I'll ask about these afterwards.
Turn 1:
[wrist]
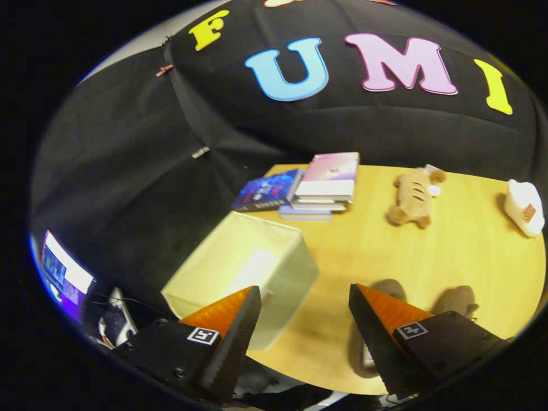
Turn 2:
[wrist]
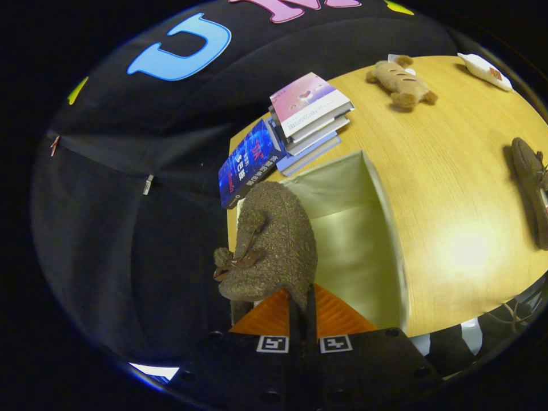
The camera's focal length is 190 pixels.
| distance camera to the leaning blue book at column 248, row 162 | 0.497 m |
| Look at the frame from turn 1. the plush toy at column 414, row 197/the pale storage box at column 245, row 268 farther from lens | the pale storage box |
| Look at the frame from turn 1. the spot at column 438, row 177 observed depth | 0.390 m |
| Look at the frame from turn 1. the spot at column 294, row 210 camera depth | 0.561 m |
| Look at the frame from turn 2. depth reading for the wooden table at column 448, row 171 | 0.221 m |
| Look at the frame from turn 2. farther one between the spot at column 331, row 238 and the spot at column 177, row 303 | the spot at column 177, row 303 |
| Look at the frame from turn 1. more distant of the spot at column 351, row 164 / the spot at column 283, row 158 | the spot at column 283, row 158 |
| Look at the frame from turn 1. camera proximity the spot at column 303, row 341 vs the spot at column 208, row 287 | the spot at column 303, row 341 |
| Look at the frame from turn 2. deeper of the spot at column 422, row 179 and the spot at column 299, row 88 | the spot at column 299, row 88 |
